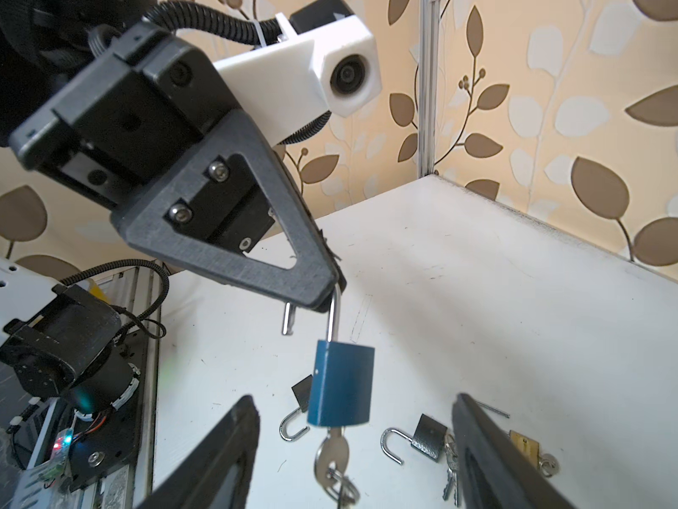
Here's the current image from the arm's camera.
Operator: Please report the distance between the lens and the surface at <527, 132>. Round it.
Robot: Around 21 inches
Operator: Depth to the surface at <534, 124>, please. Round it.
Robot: Around 21 inches
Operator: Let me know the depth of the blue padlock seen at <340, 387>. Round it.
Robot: Around 4 inches
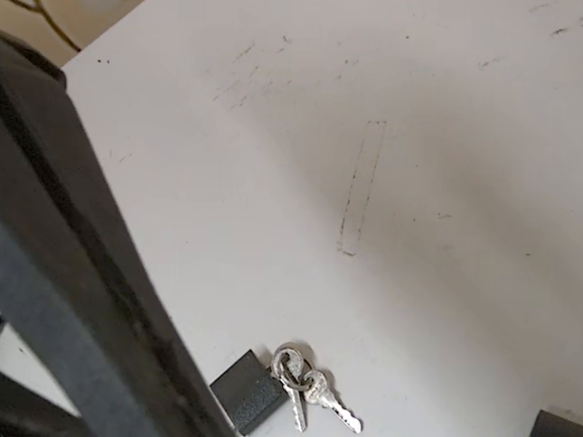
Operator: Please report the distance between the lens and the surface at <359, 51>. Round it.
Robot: Around 17 inches
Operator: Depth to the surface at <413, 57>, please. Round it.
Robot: Around 16 inches
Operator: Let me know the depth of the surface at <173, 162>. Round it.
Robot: Around 17 inches
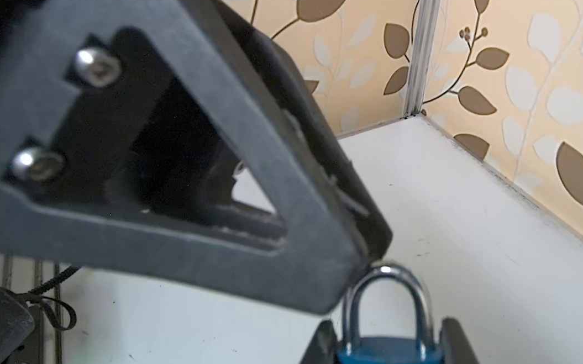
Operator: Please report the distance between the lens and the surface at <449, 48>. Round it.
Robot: Around 30 inches
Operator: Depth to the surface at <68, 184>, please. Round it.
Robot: Around 4 inches
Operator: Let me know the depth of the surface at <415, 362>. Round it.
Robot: Around 3 inches
